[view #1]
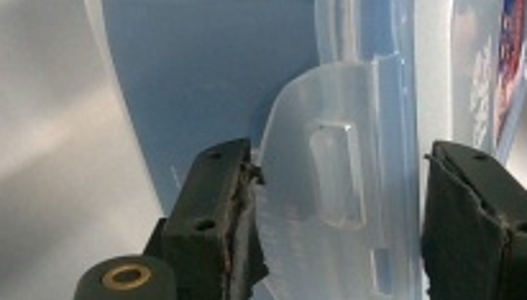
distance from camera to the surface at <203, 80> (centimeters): 11
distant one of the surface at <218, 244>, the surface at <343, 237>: surface at <343, 237>
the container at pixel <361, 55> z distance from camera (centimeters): 9
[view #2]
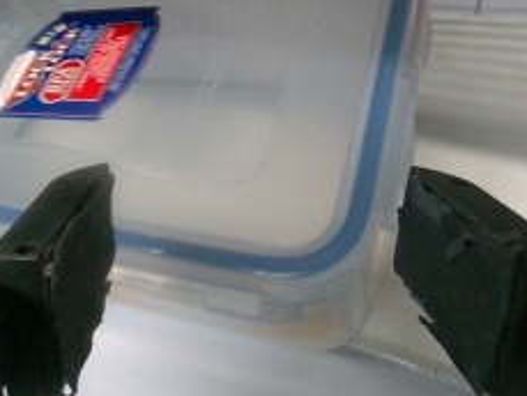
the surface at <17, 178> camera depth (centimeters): 15
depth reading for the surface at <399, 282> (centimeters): 17
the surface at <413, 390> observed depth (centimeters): 17
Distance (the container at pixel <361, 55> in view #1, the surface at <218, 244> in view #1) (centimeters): 4
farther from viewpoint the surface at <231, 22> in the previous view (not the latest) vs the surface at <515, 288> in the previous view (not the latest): surface at <231, 22> in the previous view (not the latest)
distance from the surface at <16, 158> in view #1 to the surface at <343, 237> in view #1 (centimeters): 10
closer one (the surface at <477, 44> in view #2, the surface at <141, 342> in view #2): surface at <141, 342> in view #2
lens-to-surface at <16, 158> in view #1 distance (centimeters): 15
